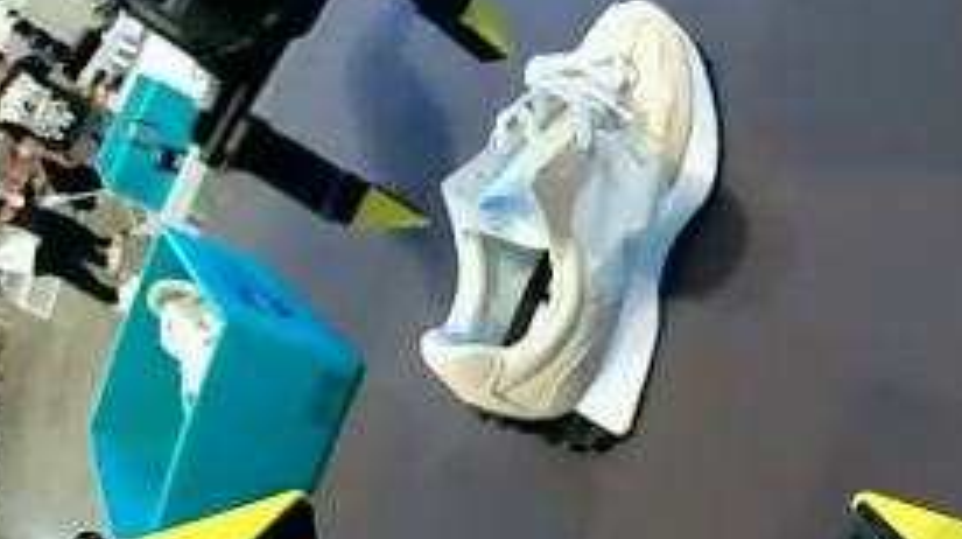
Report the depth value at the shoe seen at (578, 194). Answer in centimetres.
39.3 cm.
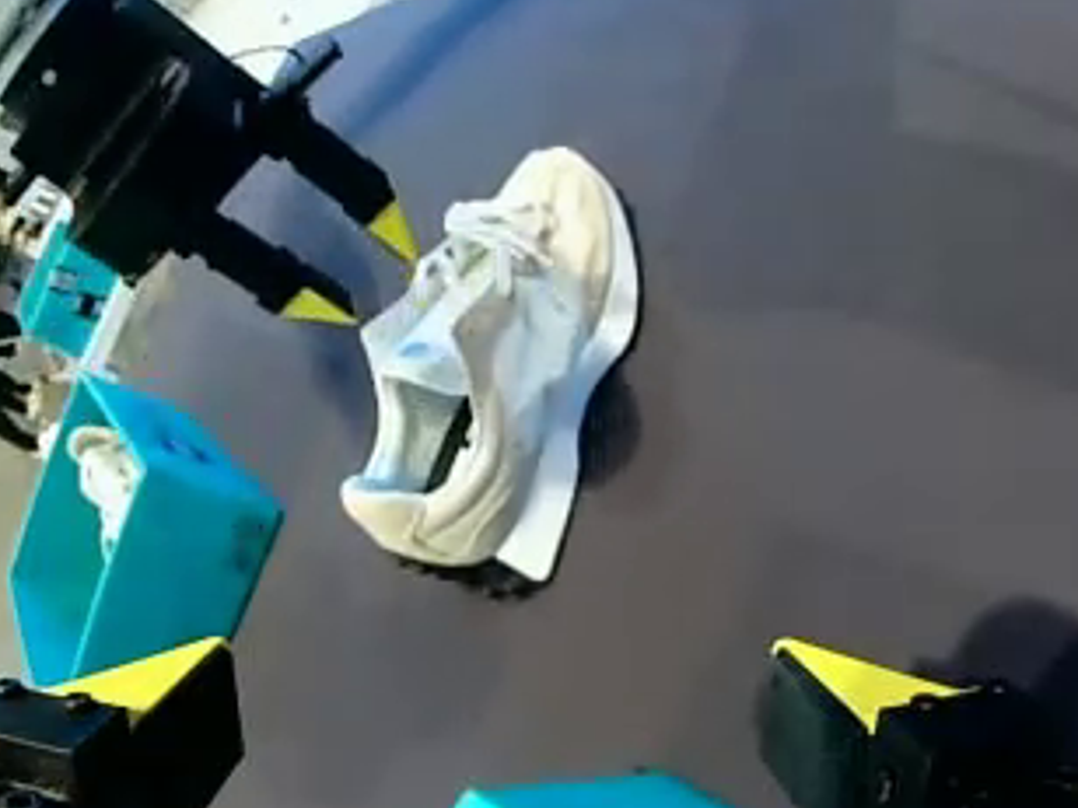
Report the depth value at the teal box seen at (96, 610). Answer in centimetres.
52.5 cm.
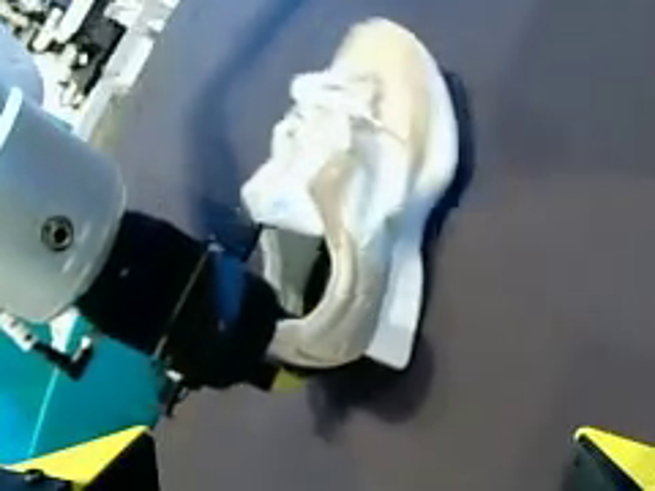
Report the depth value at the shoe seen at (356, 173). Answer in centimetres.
39.9 cm.
